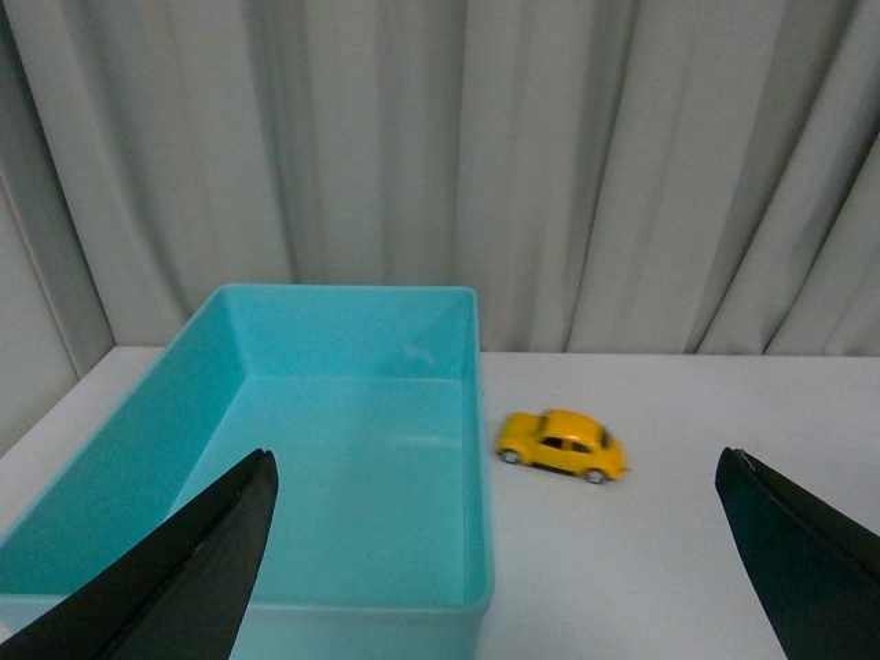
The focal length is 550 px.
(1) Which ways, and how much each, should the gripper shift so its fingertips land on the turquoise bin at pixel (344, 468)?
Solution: left 86mm, down 247mm, forward 258mm
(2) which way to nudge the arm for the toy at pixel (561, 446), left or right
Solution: right
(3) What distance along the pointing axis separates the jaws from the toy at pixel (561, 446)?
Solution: 264mm
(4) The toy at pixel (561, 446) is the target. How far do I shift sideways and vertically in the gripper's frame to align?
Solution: right 91mm, down 229mm
